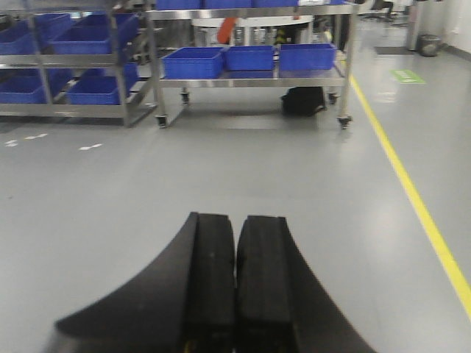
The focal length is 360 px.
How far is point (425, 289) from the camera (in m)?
1.290
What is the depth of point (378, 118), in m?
2.873
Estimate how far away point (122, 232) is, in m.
1.633
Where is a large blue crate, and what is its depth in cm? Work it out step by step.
Pixel: (241, 58)
Edges: (225, 58), (272, 58)
Size in pixels = 272 - 225 = 47 px
Physical size ≈ 37.9 cm
Depth = focal length × physical size / size in pixels = 360 × 37.9 / 47 = 290.3 cm
